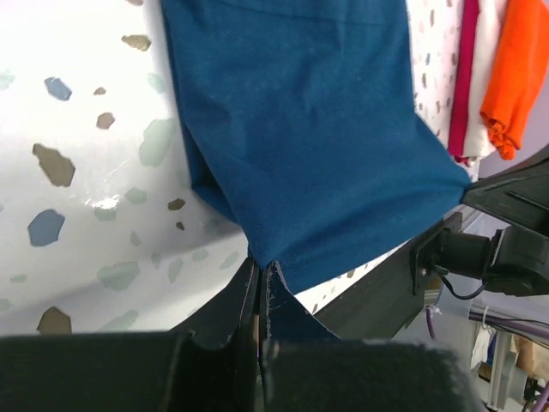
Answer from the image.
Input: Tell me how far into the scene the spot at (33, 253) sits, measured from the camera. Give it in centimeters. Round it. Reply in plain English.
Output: The distance from the camera to the spot at (33, 253) is 13 cm.
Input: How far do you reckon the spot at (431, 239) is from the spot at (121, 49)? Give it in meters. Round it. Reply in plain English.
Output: As the crow flies, the spot at (431, 239) to the spot at (121, 49) is 0.44 m.
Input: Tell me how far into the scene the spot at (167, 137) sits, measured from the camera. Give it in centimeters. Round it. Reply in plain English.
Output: The camera sees the spot at (167, 137) at a depth of 17 cm.
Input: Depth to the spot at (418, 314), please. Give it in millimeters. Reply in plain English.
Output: The distance from the camera to the spot at (418, 314) is 493 mm.
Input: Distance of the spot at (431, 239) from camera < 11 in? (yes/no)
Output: no
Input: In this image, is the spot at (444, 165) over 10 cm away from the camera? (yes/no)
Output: yes
